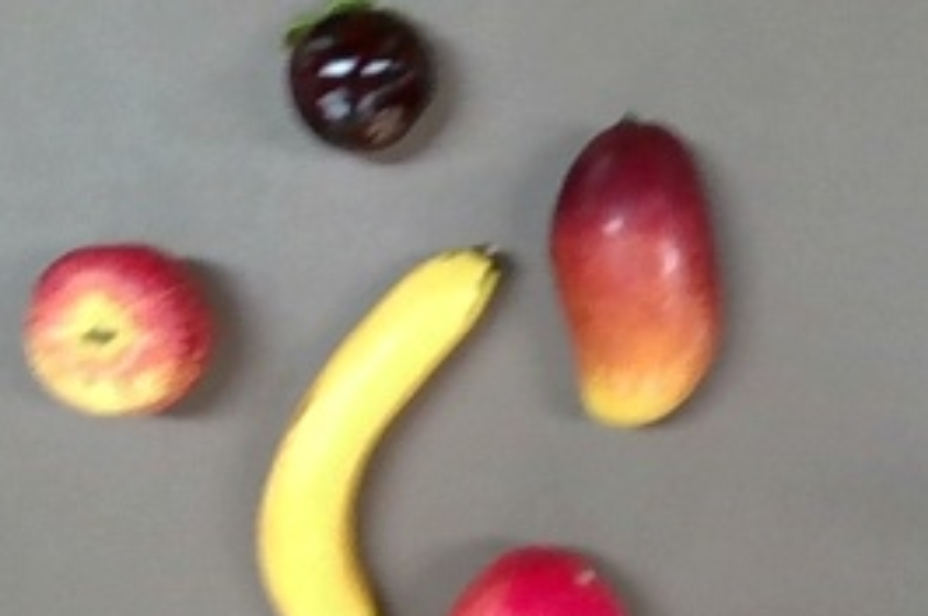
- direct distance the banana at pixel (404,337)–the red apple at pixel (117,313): 4.5 in
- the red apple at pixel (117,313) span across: 2.9 in
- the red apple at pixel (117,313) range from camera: 21.1 in
